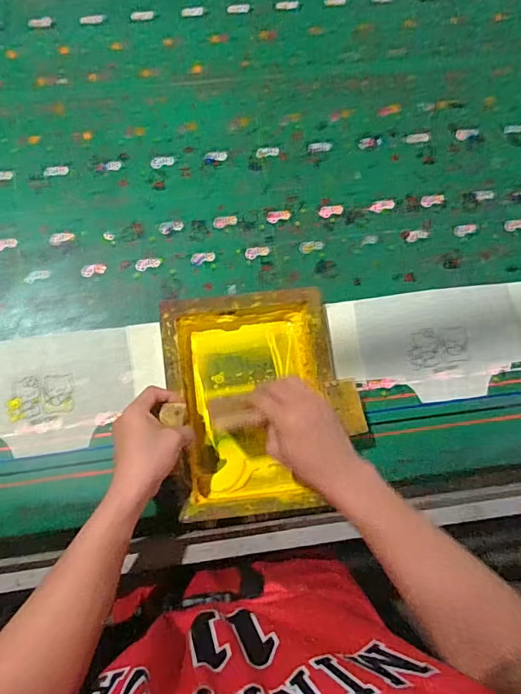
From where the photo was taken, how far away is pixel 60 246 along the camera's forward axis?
0.615 metres

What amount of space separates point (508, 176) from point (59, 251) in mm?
653

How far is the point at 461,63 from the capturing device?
776 millimetres

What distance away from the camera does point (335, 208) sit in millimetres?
686

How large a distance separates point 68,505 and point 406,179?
0.655 metres

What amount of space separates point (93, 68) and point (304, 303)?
1.572 feet

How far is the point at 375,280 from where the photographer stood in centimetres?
67.1

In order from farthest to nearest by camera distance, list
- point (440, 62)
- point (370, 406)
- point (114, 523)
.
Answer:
point (440, 62) → point (370, 406) → point (114, 523)

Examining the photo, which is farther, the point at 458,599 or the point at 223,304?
the point at 223,304

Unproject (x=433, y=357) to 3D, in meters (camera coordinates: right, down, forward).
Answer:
(0.227, 0.017, 0.654)

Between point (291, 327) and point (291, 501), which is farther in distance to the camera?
point (291, 327)

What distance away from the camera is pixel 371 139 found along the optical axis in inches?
28.60

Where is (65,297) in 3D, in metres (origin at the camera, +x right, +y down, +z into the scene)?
(-0.264, -0.064, 0.598)

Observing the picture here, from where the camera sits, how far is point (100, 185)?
649mm

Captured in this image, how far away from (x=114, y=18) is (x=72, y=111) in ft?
0.583

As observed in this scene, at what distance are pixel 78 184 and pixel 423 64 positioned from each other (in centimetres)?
55.6

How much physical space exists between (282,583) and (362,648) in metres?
0.205

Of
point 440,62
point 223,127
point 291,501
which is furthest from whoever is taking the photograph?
point 440,62

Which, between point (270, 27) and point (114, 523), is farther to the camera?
point (270, 27)

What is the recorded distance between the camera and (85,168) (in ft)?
2.144

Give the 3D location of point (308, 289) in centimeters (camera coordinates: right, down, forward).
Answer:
(5.8, -7.3, 61.8)

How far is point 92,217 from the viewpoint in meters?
0.632

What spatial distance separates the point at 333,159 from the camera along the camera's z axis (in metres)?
0.707
